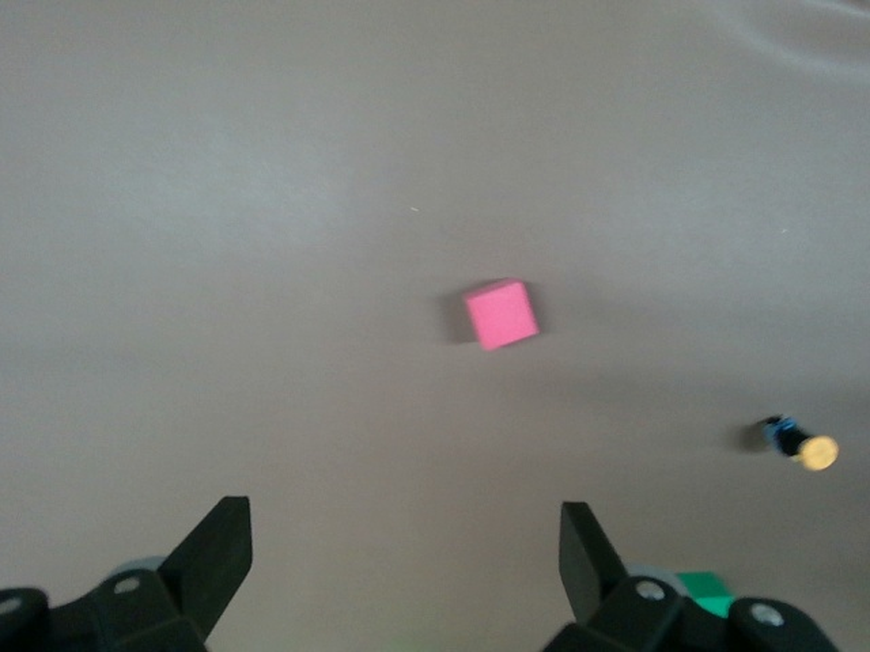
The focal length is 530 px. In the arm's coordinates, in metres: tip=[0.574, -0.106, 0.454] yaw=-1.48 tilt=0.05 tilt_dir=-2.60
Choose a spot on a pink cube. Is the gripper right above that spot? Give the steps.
Pink cube: at (499, 309)
Where the gripper would land: (422, 333)
Error right in the image ≈ 0.083 m
Error up in the image ≈ 0.034 m
Image right, in the arm's axes = (cos(yaw), sin(yaw)) = (cos(-1.48), sin(-1.48)) = (0.091, -0.996)
Image up, in the arm's axes = (-sin(yaw), cos(yaw)) = (0.996, 0.091)
Move = error right * image right + error up * image up = 0.083 * (0.091, -0.996) + 0.034 * (0.996, 0.091) = (0.041, -0.080) m
New position = tip + move = (0.574, -0.106) + (0.041, -0.080) = (0.615, -0.186) m
Distance to move = sqrt(0.041^2 + (-0.080)^2) = 0.090 m
Lined up (within 0.02 m)? 0.090 >= 0.02, so no
